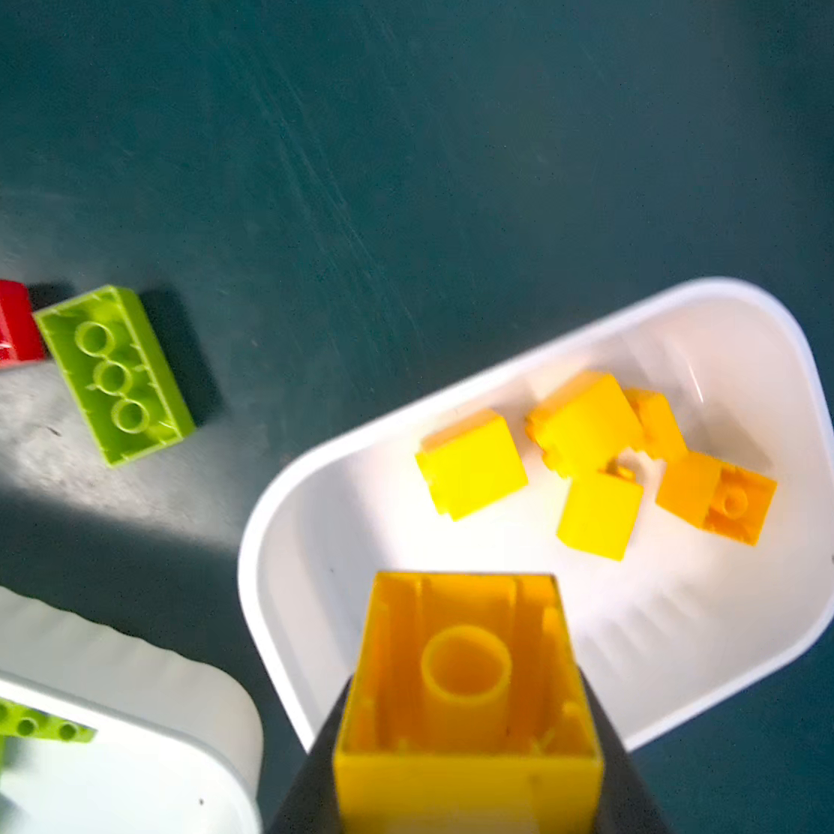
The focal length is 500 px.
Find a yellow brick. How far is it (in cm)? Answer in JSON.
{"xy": [467, 679], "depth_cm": 7.9}
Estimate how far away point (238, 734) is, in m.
0.21
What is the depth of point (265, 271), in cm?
23.0
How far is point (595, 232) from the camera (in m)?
0.25
